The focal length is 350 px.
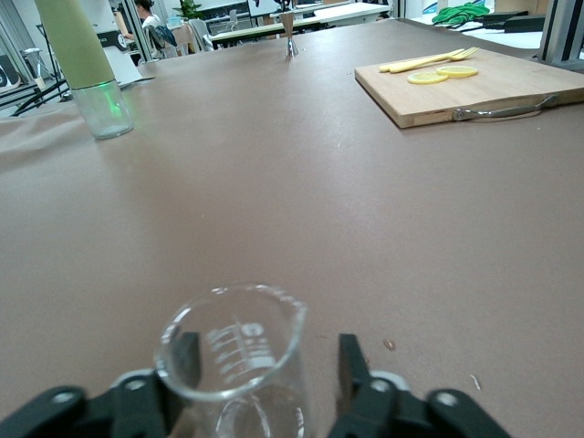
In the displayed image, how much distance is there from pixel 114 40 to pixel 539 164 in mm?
1127

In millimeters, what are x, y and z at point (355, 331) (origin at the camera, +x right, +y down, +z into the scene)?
(31, 57, 182)

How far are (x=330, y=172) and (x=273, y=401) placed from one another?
231mm

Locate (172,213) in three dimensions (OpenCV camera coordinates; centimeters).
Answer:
(-11.2, -0.7, 32.4)

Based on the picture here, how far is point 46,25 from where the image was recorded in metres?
0.510

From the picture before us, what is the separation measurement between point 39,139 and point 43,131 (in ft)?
0.196

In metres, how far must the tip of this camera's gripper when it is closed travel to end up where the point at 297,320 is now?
0.029

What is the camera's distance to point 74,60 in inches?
20.89

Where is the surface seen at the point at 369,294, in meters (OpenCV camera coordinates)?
(0.043, 0.042, 0.202)

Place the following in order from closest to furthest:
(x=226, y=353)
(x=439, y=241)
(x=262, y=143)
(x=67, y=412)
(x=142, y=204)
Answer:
(x=67, y=412) → (x=226, y=353) → (x=439, y=241) → (x=142, y=204) → (x=262, y=143)

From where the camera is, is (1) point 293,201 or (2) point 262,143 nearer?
(1) point 293,201

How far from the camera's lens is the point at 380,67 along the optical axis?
609 mm

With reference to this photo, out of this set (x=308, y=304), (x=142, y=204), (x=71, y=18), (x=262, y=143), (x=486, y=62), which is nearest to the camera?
(x=308, y=304)

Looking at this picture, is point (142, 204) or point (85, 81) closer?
point (142, 204)

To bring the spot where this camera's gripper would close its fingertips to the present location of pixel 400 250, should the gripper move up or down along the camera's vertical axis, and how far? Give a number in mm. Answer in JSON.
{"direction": "up", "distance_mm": 40}

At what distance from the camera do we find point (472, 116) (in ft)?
1.314

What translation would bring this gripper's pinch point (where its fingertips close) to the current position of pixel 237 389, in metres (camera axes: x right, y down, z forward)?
(-0.015, 0.019, -0.001)

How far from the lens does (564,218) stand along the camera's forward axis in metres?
0.232

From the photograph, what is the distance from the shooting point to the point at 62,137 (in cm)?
64.7

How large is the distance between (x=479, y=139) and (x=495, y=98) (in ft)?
0.285

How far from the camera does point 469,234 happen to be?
0.763ft

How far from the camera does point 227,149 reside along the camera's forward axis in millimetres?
449

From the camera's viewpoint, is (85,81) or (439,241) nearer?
(439,241)

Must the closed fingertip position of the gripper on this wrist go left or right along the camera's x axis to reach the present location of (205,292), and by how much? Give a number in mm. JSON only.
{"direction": "left", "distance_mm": 45}

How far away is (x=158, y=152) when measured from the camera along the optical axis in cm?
48.2

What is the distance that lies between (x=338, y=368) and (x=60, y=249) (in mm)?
263

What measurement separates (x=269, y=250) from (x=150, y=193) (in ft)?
0.605
